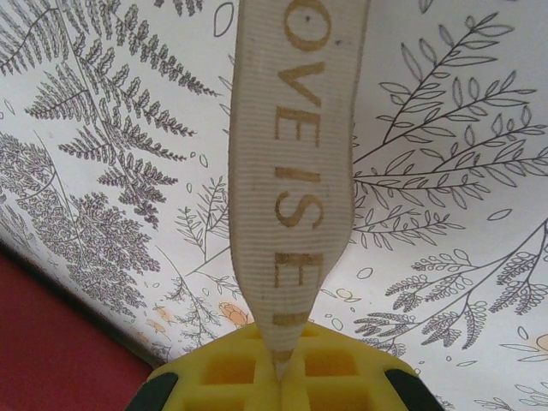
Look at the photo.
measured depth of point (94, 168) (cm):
14.3
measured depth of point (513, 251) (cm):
8.9
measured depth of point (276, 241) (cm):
6.3
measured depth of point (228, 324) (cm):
19.0
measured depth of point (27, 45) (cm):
11.2
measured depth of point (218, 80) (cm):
9.2
